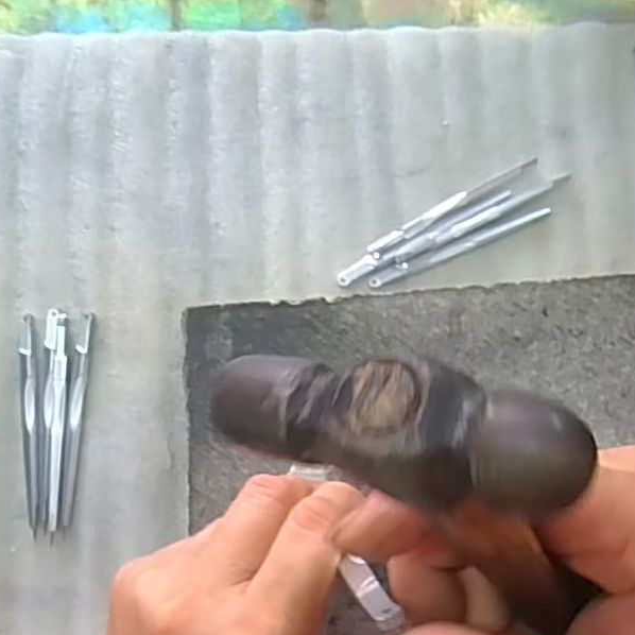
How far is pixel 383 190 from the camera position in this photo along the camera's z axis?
0.364 metres

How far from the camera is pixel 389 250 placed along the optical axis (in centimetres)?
35.5

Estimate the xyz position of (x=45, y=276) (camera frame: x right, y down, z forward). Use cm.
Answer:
(-13.9, -2.1, 35.2)

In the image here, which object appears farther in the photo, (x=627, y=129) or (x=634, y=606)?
(x=627, y=129)

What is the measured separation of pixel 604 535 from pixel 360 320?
6.56 inches

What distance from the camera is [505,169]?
37.0 centimetres

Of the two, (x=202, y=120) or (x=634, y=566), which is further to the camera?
(x=202, y=120)

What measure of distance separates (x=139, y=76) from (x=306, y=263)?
136mm

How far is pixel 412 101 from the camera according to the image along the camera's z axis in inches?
14.71

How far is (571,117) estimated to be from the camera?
0.377 m

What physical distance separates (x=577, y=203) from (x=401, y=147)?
97mm

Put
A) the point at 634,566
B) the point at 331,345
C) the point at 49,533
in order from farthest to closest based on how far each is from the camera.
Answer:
1. the point at 49,533
2. the point at 331,345
3. the point at 634,566

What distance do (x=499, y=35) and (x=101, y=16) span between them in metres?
0.218

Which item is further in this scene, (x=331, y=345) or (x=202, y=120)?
(x=202, y=120)

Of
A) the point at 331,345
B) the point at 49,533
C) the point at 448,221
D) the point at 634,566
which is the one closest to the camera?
the point at 634,566

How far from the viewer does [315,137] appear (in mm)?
369

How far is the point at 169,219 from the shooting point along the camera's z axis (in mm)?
359

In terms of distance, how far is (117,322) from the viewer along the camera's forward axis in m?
0.346

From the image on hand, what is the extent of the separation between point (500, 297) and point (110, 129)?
21.9cm

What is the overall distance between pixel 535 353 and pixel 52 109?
274 mm

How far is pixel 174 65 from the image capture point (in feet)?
1.229

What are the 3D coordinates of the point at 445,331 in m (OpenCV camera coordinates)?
(0.055, 0.006, 0.297)

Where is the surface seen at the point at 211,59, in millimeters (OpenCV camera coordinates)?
(-57, -138, 375)
